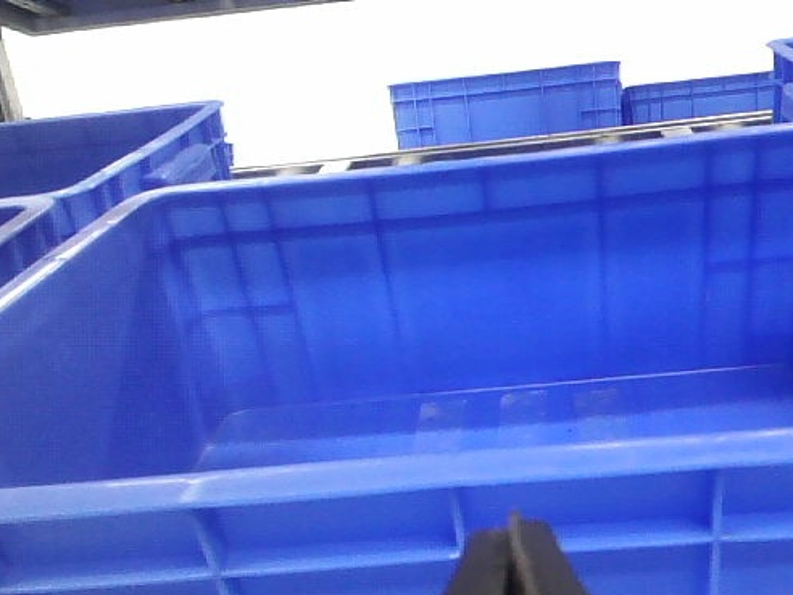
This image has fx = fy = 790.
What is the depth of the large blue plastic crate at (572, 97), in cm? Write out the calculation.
True size ≈ 40.0 cm
Opposite edges: (395, 117), (620, 93)
Apparent size = √((620 - 395)² + (117 - 93)²) = 226 px
Depth = focal length · true size / apparent size = 790 · 40.0 / 226 = 139.8 cm
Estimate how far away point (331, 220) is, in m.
0.483
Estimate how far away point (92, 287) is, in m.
0.408
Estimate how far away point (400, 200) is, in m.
0.476
